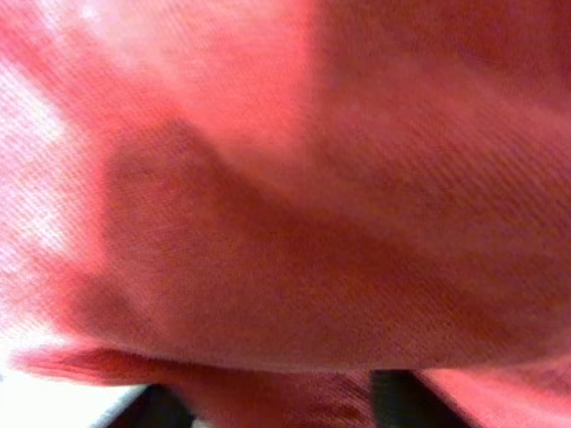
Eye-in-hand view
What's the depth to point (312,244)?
7.0 cm.
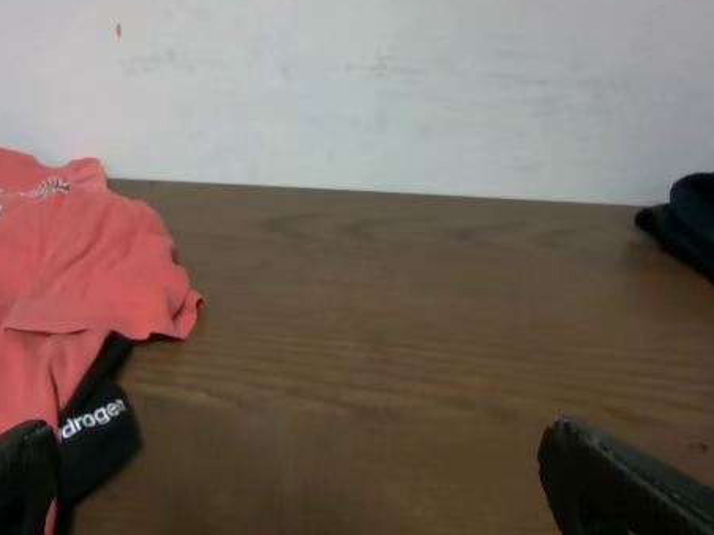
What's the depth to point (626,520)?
7.7 cm.
